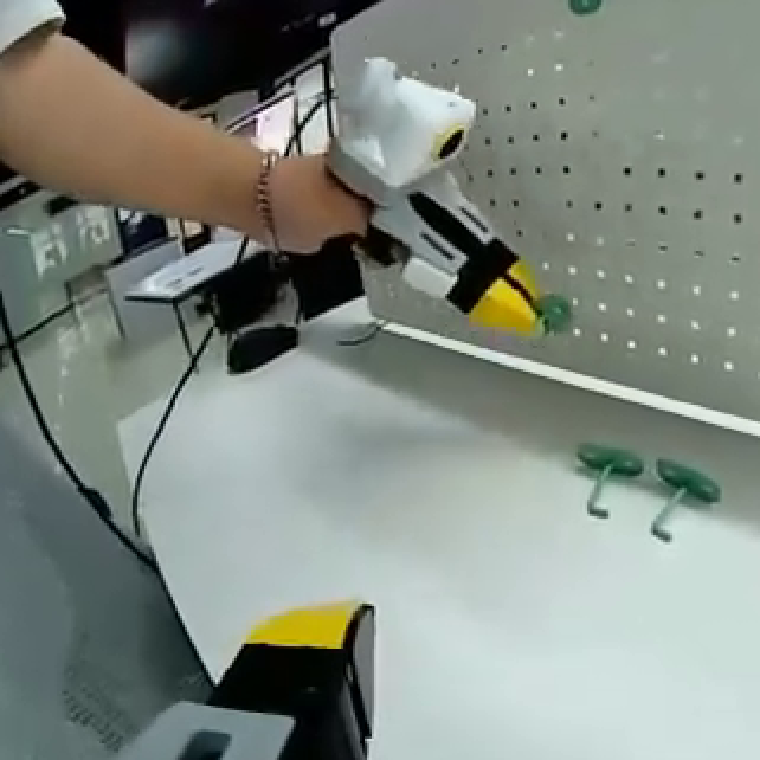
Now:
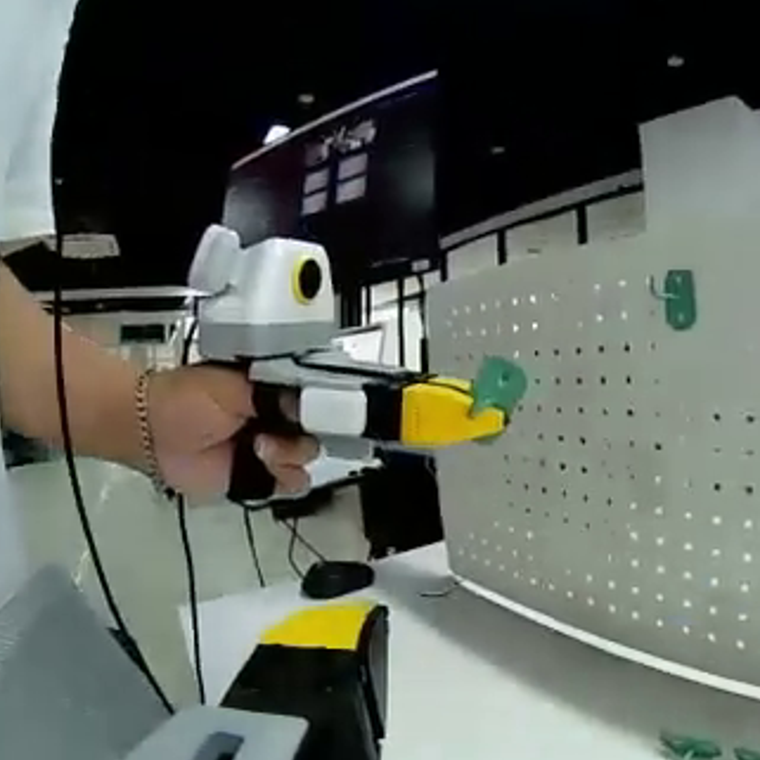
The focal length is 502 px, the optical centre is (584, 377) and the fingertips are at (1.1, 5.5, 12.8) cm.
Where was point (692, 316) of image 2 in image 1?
[598, 0]
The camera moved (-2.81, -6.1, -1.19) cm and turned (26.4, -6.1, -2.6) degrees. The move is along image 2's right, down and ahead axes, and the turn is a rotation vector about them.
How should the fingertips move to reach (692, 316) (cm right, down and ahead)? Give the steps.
In image 1: (598, 0)
Lens distortion: significant, but it mostly cancels in the depth
Corrected for the turn = (598, 0) rotated by (-26.4, 6.1, 2.6) degrees = (654, 284)
Shift in x = 654 − 692 = -38 px
Pixels from centre = 654 − 584 = 70 px
Depth = (focal length × move right − pixels from centre × move ahead) ÷ shift = (502 × (-2.81) − 70 × (-1.19)) ÷ (-38) = (-1410.62 − (-83.3)) ÷ (-38) = -1327.32 ÷ (-38) = 34.9 cm
Right of the camera ≈ 7.7 cm
Down from the camera ≈ -4.4 cm
Offset = (right, down, depth) − fingertips = (7.7, -4.4, 34.9) − (1.1, 5.5, 12.8) = (6.6, -9.9, 22.1) cm
If I closed now, would that point be between the fingertips? no
